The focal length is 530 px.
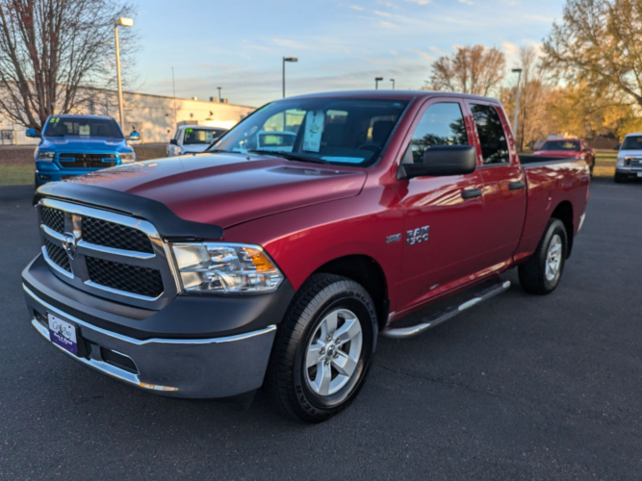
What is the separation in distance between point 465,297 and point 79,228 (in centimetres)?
315

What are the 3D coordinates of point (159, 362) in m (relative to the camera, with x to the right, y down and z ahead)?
(-0.72, 0.54, 2.40)

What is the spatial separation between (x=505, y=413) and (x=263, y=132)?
8.50ft

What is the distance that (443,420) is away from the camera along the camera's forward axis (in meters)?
3.02

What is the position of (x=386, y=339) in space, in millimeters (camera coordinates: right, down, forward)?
(529, 797, 4319)

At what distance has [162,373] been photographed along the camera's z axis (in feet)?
7.96

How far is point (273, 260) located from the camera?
2.50 m

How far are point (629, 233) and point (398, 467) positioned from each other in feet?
27.5

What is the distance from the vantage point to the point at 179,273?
242cm

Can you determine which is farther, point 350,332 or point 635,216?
point 635,216

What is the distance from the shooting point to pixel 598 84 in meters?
29.7

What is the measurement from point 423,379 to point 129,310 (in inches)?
77.7

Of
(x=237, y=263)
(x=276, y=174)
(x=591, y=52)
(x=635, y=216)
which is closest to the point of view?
(x=237, y=263)

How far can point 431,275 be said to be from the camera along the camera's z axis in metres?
3.63

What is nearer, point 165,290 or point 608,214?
point 165,290

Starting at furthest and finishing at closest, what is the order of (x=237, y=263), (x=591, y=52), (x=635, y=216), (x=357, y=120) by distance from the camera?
(x=591, y=52), (x=635, y=216), (x=357, y=120), (x=237, y=263)

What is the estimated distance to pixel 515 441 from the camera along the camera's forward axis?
2.82m

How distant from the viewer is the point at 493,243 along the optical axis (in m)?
4.26

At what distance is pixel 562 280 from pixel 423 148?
11.1 ft

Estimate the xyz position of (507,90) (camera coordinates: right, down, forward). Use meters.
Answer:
(17.24, -13.82, 49.21)

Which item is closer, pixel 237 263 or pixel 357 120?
pixel 237 263

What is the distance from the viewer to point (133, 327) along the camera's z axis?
7.97ft

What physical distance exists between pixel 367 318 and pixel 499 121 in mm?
2447
